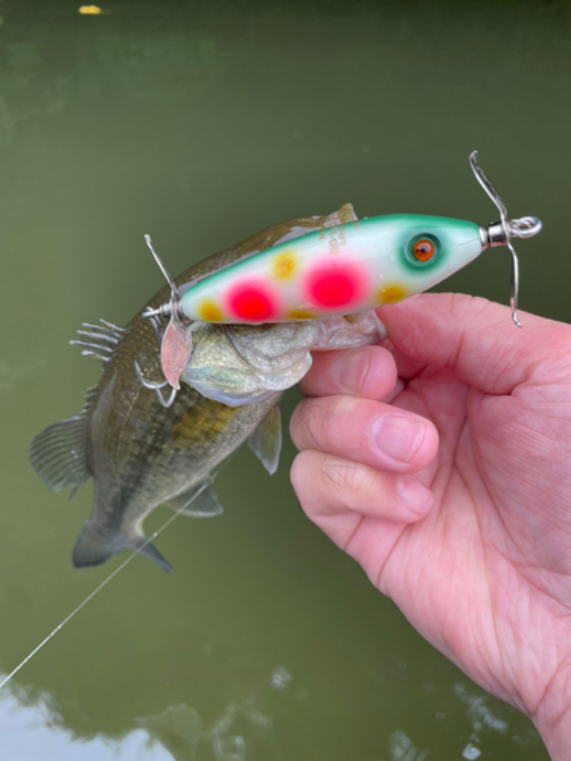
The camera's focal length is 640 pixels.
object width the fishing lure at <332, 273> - 23 mm
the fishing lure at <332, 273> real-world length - 110 mm
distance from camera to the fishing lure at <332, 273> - 173 mm
